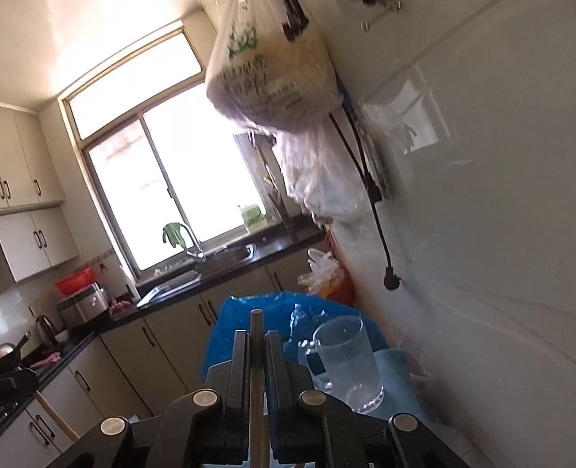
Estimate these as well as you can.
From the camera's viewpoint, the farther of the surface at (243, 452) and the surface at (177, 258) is the surface at (177, 258).
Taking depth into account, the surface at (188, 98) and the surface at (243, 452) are 225.8 cm apart.
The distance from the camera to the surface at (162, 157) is 196.9 cm.
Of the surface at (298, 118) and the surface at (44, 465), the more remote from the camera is the surface at (44, 465).
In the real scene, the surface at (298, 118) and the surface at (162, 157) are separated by 178.0 cm, point to point.
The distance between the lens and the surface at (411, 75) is 28.6 cm.
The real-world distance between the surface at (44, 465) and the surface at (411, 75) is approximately 159.6 cm.
